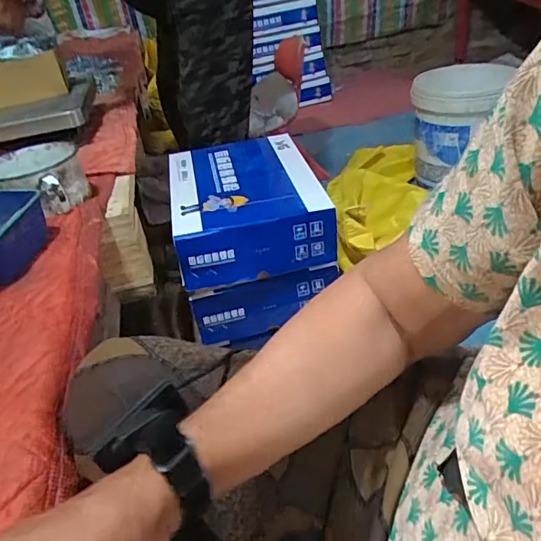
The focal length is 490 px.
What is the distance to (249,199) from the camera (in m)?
0.909

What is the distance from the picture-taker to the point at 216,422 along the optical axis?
0.316 meters

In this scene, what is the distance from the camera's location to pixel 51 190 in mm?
695

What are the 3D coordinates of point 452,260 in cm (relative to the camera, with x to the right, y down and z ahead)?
(11.1, -0.6, 29.7)

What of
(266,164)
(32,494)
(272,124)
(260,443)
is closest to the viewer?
(260,443)

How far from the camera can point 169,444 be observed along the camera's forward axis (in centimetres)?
30.3

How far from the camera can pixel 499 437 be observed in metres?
0.242

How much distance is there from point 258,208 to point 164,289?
20.28 inches

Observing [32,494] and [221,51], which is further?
[221,51]

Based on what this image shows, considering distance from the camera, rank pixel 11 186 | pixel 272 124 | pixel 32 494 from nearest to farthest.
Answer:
pixel 32 494 < pixel 11 186 < pixel 272 124

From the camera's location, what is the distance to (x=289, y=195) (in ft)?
3.030

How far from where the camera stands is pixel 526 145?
0.791ft

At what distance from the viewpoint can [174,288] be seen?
1.307 metres

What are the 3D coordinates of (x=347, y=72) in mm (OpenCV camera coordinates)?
(433, -1114, 2746)

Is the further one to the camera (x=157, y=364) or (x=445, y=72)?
(x=445, y=72)

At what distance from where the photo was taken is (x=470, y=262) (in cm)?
28.3

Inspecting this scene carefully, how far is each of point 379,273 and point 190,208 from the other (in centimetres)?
59.1

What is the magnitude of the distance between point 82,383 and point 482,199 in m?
0.346

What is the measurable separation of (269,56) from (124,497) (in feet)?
8.226

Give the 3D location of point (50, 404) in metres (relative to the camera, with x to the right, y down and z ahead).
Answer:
(-0.200, 0.122, 0.443)

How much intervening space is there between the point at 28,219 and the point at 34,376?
0.827ft

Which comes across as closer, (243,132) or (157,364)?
(157,364)

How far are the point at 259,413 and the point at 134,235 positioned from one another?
0.519 meters
